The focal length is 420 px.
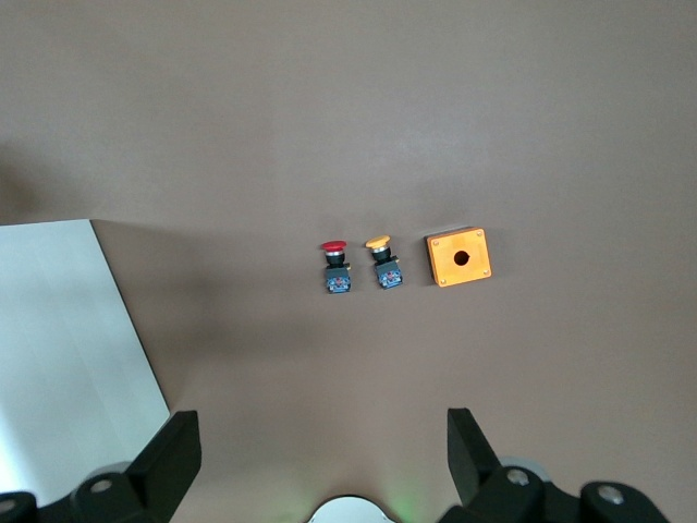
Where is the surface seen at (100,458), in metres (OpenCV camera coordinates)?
(-0.313, 0.244, 0.523)

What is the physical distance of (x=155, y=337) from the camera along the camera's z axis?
0.692 meters

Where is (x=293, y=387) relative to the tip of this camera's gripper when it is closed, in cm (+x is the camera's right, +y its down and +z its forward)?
(-8.5, 14.7, 53.9)

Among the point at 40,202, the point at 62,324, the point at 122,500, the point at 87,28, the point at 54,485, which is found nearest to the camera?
the point at 122,500

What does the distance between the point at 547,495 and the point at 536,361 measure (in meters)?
0.652

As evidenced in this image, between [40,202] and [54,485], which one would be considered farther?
[40,202]

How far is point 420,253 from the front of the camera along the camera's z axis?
26.12 inches

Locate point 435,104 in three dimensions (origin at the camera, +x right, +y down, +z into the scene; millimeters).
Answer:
(125, -237, 626)

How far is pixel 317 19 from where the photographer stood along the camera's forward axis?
23.94 inches

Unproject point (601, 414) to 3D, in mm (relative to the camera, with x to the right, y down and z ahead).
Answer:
(422, 255, 704)

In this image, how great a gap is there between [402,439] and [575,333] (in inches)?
13.22

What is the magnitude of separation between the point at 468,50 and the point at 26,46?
652 mm

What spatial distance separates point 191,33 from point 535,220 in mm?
589

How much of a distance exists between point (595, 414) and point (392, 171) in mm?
530

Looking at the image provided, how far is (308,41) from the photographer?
61.3cm

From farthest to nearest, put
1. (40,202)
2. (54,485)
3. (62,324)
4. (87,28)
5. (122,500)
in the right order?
(40,202)
(87,28)
(62,324)
(54,485)
(122,500)

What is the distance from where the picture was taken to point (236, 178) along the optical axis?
64.7cm

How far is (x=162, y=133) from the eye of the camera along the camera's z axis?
63.7 centimetres

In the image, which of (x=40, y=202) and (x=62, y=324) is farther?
(x=40, y=202)

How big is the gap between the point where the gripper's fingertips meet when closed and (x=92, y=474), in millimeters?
490

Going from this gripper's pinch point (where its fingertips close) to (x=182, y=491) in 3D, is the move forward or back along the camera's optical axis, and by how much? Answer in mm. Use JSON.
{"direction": "back", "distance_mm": 30}

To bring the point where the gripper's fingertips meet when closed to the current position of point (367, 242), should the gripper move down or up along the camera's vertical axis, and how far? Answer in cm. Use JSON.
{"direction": "up", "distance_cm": 9.1}

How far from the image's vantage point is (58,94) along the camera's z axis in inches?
24.79

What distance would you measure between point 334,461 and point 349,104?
23.13 inches

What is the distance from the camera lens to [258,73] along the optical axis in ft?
2.039

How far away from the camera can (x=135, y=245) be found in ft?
2.188

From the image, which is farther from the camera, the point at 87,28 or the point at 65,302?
the point at 87,28
